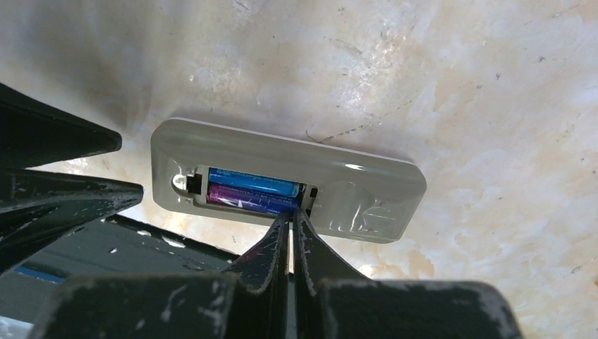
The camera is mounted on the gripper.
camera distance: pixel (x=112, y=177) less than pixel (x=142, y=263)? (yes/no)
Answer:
Yes
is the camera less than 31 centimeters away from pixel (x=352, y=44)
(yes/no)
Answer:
Yes
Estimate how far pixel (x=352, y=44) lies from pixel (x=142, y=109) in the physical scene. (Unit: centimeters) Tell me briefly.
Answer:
Just about 10.0 centimeters.
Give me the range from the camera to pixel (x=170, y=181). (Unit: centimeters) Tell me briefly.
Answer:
Depth: 14.0 centimeters.
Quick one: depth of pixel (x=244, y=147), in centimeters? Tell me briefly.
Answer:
13.4 centimeters from the camera.
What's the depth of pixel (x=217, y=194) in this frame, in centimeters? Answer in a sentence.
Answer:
It's roughly 14.4 centimeters from the lens.
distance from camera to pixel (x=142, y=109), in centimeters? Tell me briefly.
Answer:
Roughly 14.3 centimeters from the viewpoint.
